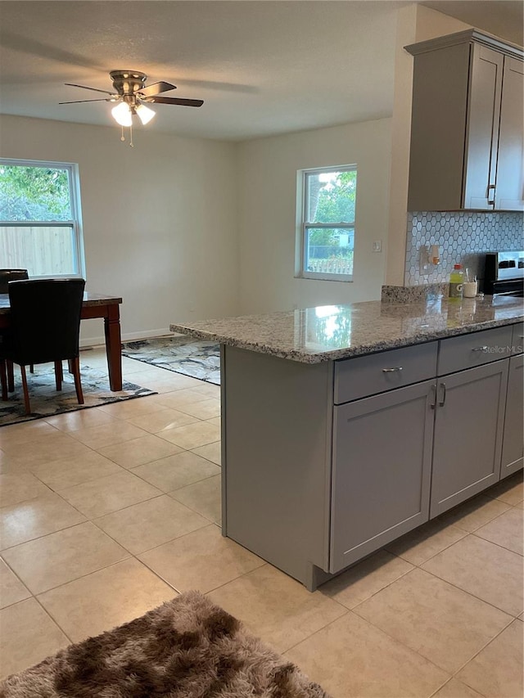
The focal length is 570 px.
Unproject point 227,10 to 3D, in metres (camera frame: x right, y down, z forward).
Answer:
(-0.18, -1.75, 2.93)

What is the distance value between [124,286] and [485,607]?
5.49 meters

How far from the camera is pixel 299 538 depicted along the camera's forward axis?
2.10 meters

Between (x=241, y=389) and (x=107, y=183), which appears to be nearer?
(x=241, y=389)

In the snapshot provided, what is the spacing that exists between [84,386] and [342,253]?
128 inches

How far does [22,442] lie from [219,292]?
14.3ft

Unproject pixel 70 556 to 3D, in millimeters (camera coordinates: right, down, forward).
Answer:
(-776, 844, 2305)

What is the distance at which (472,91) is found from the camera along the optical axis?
282 centimetres

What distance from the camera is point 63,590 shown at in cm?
209

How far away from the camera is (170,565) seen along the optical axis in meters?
2.24

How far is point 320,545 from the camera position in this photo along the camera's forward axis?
202 centimetres

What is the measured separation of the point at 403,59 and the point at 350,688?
2.96 m

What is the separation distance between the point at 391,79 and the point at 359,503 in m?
3.41

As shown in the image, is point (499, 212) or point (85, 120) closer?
point (499, 212)

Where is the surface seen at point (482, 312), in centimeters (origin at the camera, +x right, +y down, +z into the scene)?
(107, -18, 277)

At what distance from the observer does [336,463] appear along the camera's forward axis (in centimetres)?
195

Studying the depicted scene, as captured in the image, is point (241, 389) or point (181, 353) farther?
point (181, 353)

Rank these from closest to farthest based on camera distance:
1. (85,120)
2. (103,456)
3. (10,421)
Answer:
(103,456) → (10,421) → (85,120)

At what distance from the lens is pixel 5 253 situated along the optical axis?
5.81 metres

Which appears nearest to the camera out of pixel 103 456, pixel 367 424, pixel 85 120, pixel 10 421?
pixel 367 424

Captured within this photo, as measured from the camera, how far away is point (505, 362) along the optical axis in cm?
266

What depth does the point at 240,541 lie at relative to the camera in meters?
2.38

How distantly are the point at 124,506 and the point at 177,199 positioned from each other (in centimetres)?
497
